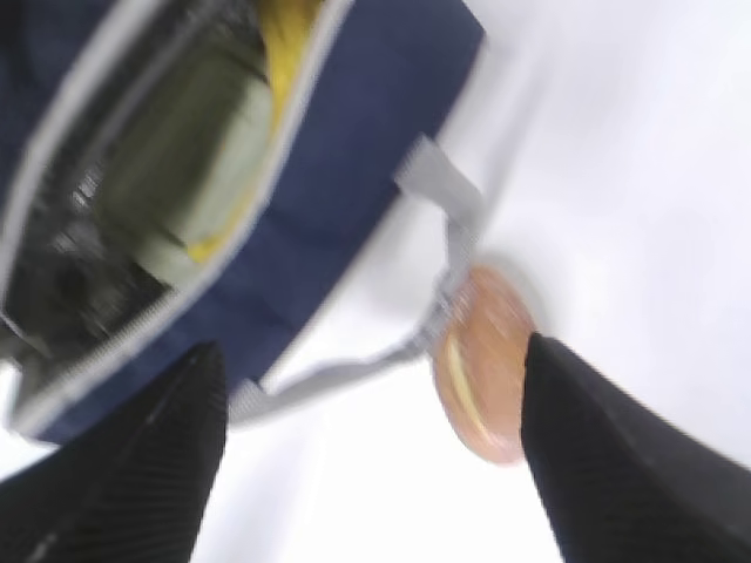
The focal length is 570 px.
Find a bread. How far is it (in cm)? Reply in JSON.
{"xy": [478, 358], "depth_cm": 30.9}
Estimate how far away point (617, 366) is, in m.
0.35
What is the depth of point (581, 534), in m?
0.09
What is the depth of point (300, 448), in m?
0.38
